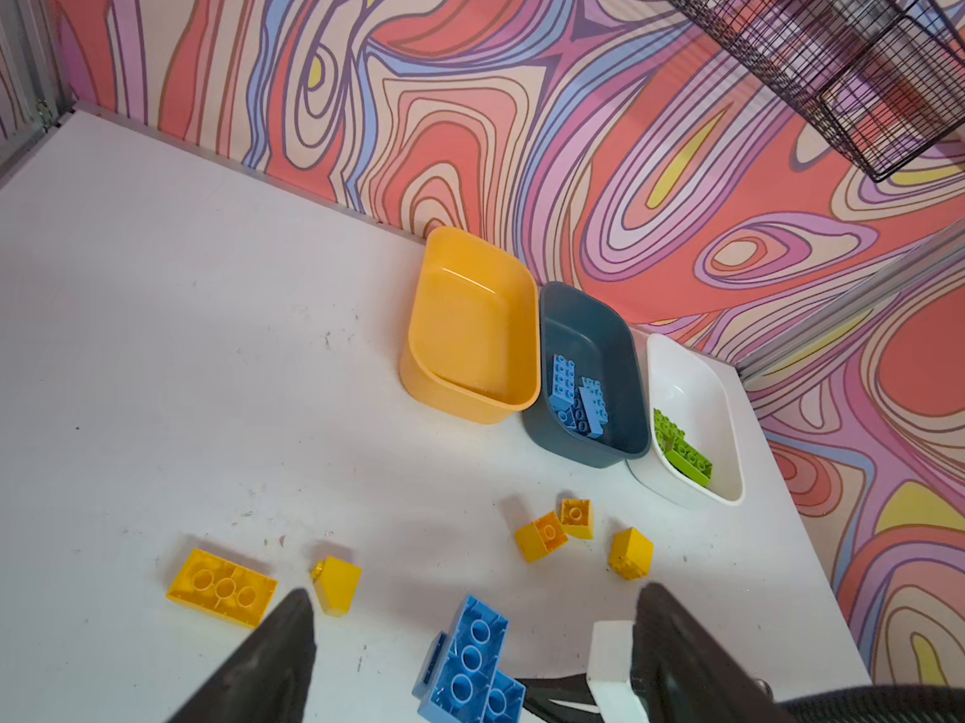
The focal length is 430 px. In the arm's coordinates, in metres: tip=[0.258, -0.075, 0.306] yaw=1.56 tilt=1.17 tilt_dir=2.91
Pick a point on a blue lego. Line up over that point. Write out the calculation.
Blue lego: pixel (464, 660)
Spot straight below the gripper: (272, 690)
Gap right in the image ≈ 0.088 m
Gap up in the image ≈ 0.009 m
Image right, in the arm's axes = (cos(yaw), sin(yaw)) = (cos(1.56), sin(1.56)) = (0.011, 1.000)
Image up, in the arm's axes = (-sin(yaw), cos(yaw)) = (-1.000, 0.011)
Move = gap right × image right + gap up × image up = 0.088 × (0.011, 1.000) + 0.009 × (-1.000, 0.011) = (-0.008, 0.088) m
Target = tip + move = (0.258, -0.075) + (-0.008, 0.088) = (0.250, 0.013) m
Length of the move = √((-0.008)² + 0.088²) = 0.088 m
Already lined up (within 0.02 m)? 0.088 ≥ 0.02, so no
